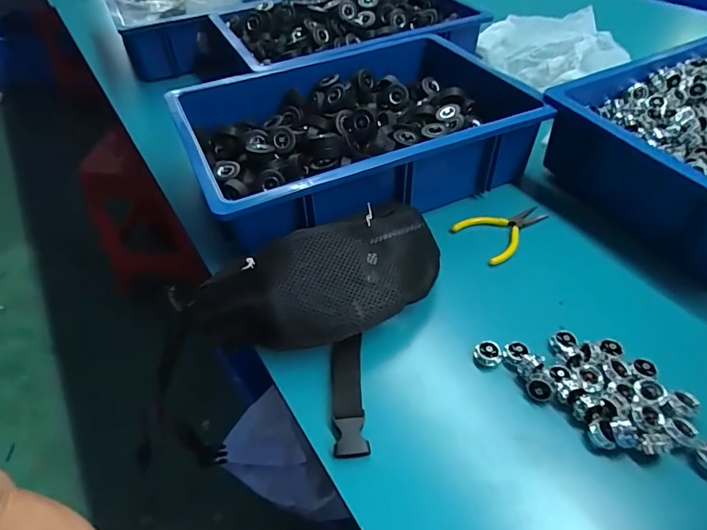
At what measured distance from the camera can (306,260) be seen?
429mm

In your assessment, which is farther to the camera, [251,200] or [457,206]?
[457,206]

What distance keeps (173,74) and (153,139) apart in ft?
0.75

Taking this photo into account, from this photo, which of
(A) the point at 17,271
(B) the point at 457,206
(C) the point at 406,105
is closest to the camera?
(B) the point at 457,206

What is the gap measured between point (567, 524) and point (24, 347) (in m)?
1.52

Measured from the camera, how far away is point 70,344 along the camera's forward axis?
131.1 centimetres

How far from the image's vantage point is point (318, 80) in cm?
70.8

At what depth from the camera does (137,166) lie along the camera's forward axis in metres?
1.19

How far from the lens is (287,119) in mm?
651

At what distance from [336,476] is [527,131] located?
45.8 cm

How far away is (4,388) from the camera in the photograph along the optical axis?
133.0 centimetres

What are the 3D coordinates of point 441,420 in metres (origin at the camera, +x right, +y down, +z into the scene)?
(0.080, 0.140, 0.410)

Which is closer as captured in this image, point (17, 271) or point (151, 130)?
point (151, 130)

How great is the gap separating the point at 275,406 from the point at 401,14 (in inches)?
29.27

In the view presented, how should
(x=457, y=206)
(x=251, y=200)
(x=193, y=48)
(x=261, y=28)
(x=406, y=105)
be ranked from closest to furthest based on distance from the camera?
(x=251, y=200) < (x=457, y=206) < (x=406, y=105) < (x=261, y=28) < (x=193, y=48)

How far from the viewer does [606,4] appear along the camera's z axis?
1482mm

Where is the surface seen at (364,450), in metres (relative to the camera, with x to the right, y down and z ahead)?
(0.009, 0.155, 0.380)

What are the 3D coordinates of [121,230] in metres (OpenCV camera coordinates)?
(-0.701, -0.104, 1.360)

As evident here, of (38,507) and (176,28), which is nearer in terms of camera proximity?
(38,507)

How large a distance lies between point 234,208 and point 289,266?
87 mm

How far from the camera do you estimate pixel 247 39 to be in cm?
82.1

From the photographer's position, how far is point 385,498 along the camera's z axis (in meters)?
0.37

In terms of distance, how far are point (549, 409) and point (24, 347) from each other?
1500 millimetres
